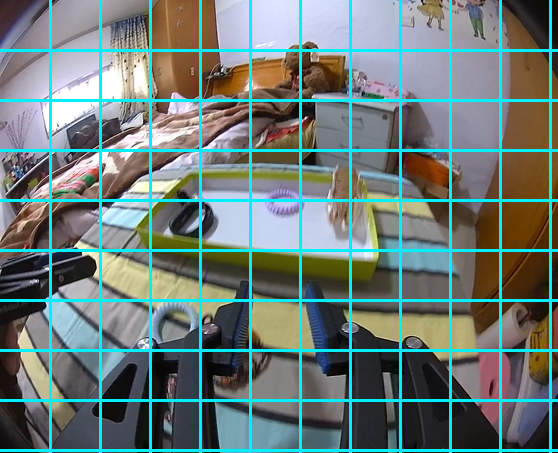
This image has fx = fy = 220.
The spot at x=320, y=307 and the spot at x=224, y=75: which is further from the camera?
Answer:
the spot at x=224, y=75
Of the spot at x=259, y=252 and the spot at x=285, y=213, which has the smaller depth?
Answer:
the spot at x=259, y=252
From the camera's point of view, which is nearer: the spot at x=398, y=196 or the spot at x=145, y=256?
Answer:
the spot at x=145, y=256
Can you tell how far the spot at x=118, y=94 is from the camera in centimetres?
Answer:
roughly 162.2 cm
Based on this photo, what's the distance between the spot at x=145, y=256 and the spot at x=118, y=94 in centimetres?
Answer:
roughly 279.6 cm
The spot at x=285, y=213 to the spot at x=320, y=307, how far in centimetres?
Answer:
roughly 19.3 cm
